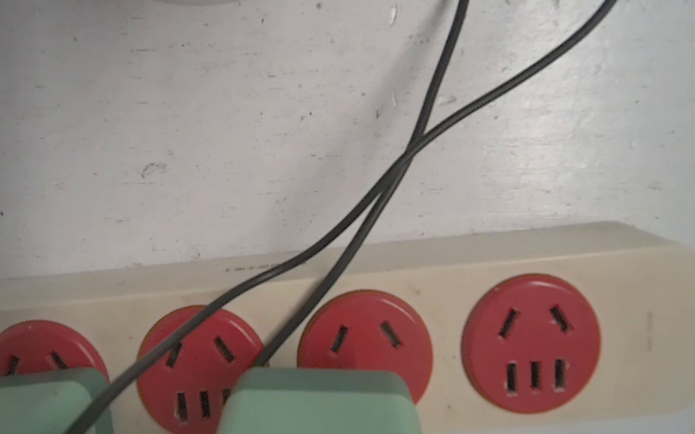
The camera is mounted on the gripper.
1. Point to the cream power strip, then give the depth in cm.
column 639, row 336, 15.8 cm
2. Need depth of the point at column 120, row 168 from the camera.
14.9 cm.
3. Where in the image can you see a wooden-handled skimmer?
This photo doesn't show any wooden-handled skimmer.
